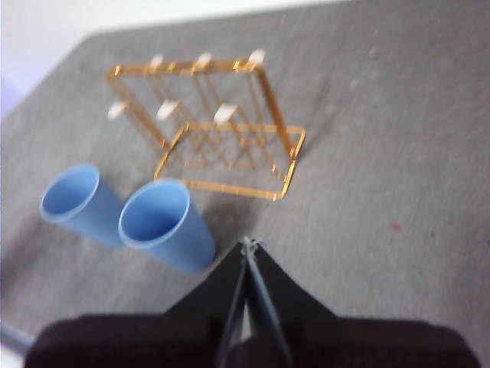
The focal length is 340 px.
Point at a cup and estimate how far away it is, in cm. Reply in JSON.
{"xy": [162, 225], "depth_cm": 43.0}
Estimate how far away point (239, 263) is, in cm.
10.8
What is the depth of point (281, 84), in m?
0.593
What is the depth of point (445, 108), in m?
0.459
